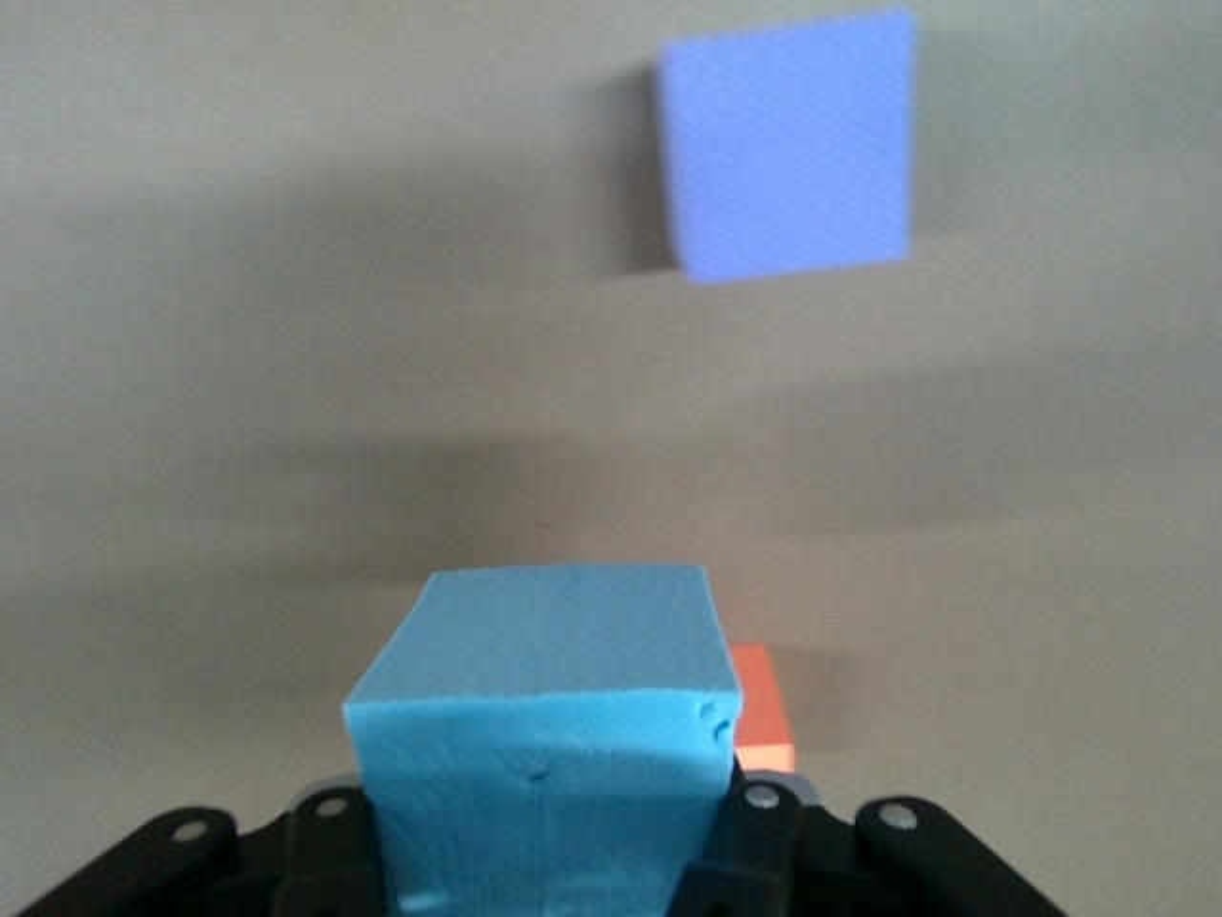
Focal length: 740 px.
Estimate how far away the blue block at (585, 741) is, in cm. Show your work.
Real span ≈ 5.9 cm
Endpoints: (352, 741), (732, 741)
Apparent span = 732 - 352 = 380 px
Distance = focal length * real span / apparent span = 740 * 5.9 / 380 = 11.5 cm
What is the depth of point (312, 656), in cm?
34.4
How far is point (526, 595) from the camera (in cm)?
15.0
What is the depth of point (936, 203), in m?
0.253
